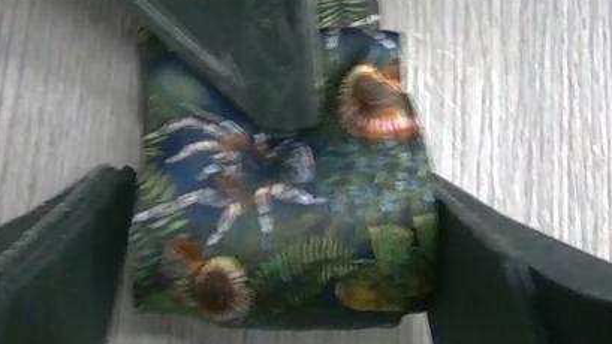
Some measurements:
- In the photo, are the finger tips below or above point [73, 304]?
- Above.
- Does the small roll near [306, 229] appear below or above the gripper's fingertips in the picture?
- Below.
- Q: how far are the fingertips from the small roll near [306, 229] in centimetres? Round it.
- 3 cm.
